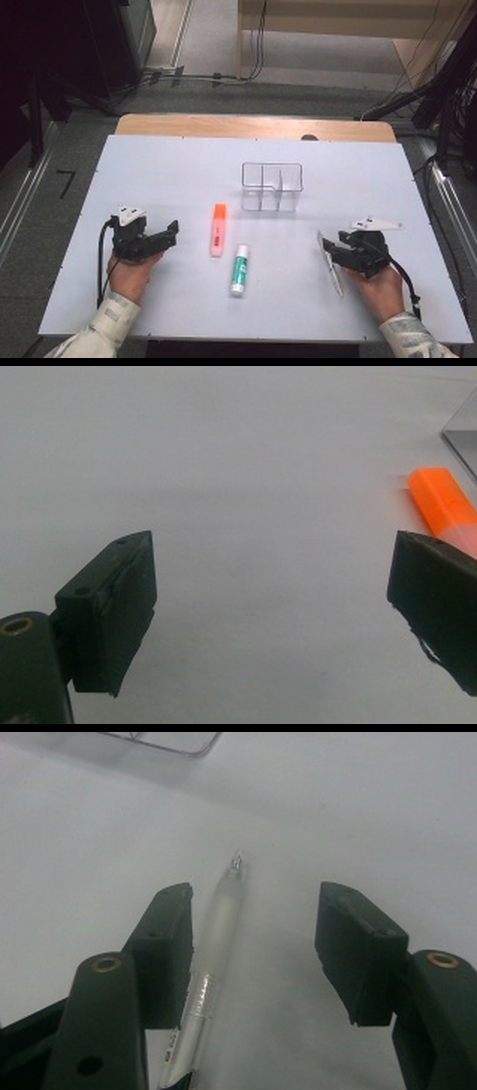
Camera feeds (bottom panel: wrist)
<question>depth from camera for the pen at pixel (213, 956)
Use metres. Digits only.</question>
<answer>0.123</answer>
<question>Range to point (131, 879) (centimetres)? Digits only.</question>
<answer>14.1</answer>
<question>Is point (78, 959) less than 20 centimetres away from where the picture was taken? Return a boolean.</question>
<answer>True</answer>
